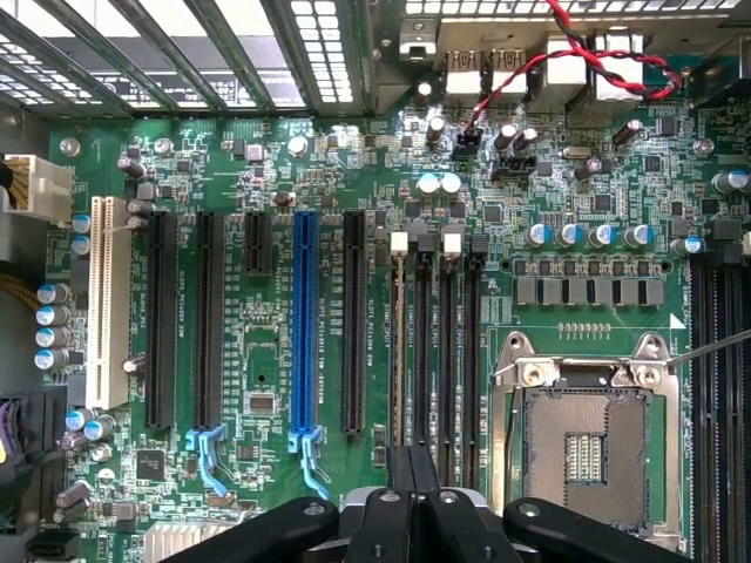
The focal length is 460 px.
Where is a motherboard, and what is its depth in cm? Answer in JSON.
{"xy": [309, 296], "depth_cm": 19.2}
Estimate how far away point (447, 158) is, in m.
0.197
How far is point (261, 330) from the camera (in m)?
0.198
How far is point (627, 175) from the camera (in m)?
0.195
